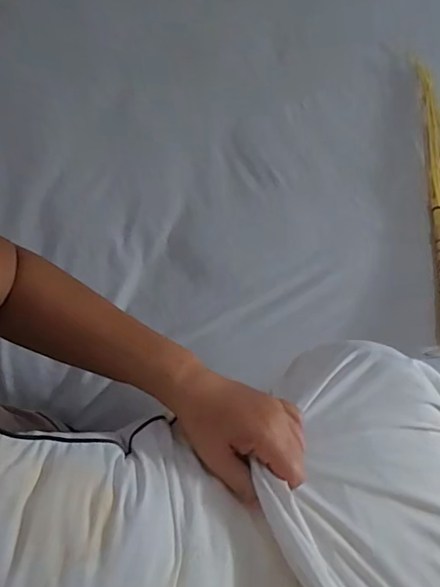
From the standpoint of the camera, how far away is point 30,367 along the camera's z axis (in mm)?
638

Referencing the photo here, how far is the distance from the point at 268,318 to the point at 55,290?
0.34m

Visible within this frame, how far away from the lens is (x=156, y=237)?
71.0cm

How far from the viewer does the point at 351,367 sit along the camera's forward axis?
462 millimetres

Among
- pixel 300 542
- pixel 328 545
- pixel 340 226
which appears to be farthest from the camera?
pixel 340 226

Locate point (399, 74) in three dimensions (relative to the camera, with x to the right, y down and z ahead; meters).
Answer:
(0.316, -0.384, 0.847)

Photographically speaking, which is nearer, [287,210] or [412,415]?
[412,415]

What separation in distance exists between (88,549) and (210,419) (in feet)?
0.39

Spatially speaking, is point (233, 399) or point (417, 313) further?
point (417, 313)

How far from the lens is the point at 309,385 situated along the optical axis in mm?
446

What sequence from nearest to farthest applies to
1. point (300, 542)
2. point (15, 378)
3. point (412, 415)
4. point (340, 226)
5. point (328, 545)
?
point (300, 542)
point (328, 545)
point (412, 415)
point (15, 378)
point (340, 226)

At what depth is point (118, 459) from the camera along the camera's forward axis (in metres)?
0.35

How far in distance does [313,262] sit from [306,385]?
0.950ft

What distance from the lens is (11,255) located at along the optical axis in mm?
412

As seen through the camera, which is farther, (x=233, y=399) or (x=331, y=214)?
(x=331, y=214)

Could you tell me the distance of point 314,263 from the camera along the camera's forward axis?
0.70m

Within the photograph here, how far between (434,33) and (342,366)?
118.8 centimetres

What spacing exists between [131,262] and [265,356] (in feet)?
0.76

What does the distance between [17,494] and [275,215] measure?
532 millimetres

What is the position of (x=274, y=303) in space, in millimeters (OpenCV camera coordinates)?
(77, 14, 680)

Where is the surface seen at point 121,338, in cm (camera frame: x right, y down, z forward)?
(-8.2, 3.8, 40.3)

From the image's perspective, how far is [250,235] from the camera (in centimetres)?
71.5

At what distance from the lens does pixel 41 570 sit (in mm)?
288
